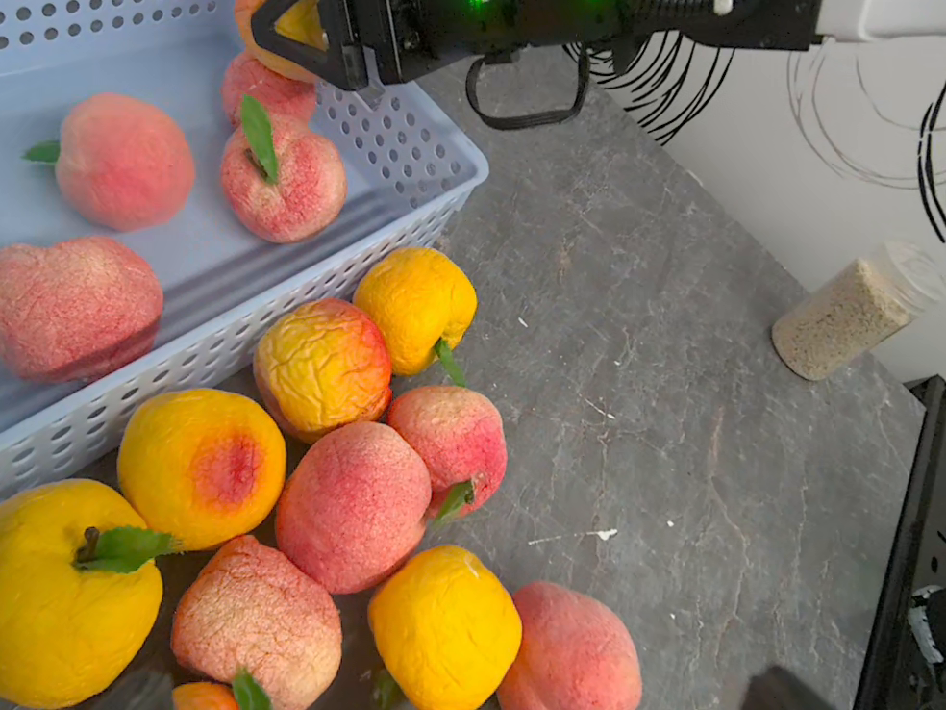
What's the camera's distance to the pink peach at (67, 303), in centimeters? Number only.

28.1

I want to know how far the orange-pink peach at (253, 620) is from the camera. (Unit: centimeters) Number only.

25.1

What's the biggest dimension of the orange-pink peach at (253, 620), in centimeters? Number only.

6.7

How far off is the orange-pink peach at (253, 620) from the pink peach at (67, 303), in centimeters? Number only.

15.0

